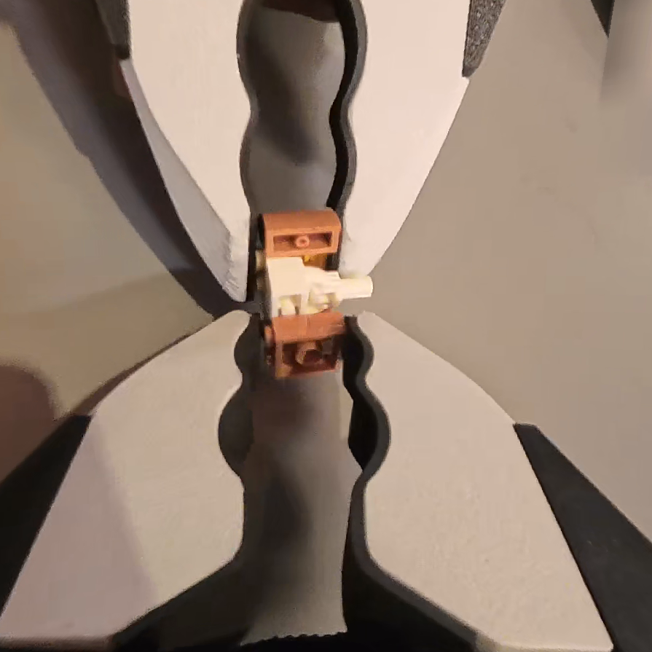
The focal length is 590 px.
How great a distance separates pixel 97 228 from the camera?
0.507 ft

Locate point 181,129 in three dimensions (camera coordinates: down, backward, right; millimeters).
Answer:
(-40, -122, -30)

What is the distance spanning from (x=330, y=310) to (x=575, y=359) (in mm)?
108

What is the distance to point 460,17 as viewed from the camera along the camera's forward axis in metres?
0.124

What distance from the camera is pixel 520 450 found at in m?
0.090

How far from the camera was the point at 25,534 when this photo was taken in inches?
2.80

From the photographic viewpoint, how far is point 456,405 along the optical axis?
0.327ft

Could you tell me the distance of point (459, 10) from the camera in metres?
0.123

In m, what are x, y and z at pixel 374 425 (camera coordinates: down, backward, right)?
(0.017, -0.097, 0.008)

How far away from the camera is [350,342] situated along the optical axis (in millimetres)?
120

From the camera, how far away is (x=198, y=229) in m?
0.133

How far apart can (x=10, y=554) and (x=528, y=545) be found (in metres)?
0.065

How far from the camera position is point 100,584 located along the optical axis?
0.066 meters

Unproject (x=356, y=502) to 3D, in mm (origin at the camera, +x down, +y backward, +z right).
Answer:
(25, -79, 4)
